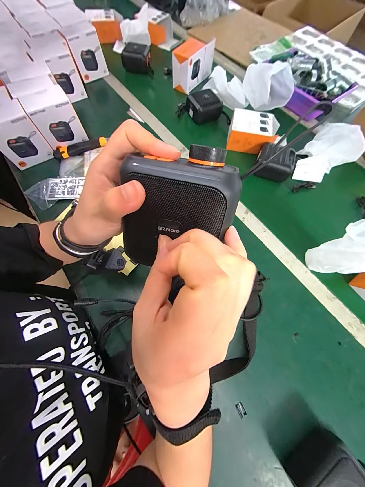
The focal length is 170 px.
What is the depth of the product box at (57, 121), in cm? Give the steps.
Endpoints: (38, 91), (67, 145)
True size: about 16.0 cm
Apparent size = sqrt((67 - 38)^2 + (145 - 91)^2) = 61 px
Distance = focal length * true size / apparent size = 170 * 16.0 / 61 = 44.6 cm
